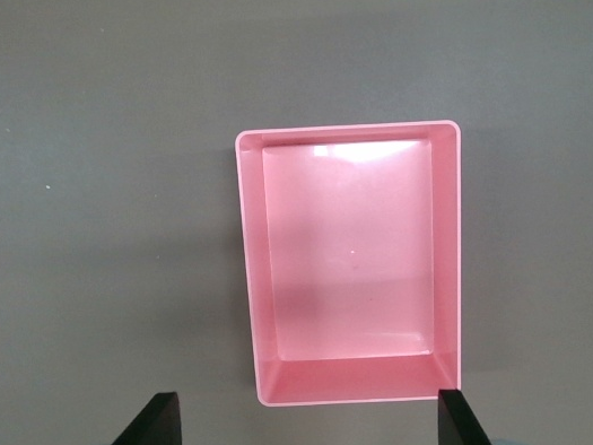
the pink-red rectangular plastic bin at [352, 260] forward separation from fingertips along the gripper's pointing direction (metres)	0.42
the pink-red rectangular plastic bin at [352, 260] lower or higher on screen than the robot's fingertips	higher
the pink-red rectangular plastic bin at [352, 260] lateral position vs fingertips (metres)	0.03 right
